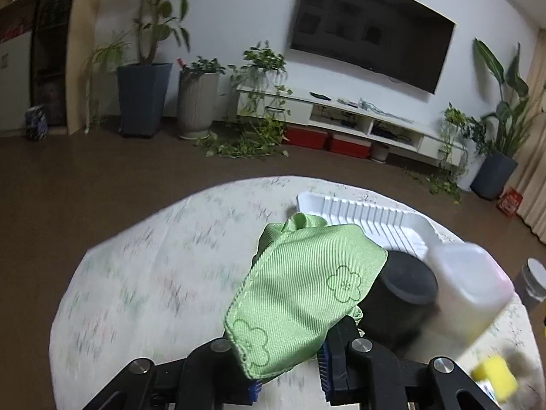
Input: How wide is the green cloth, so I know how far to open the claw in inches?
Output: approx. 1.4 inches
Input: Which is the closer of the two, the black pot seen at column 143, row 85 or the green cloth?
Output: the green cloth
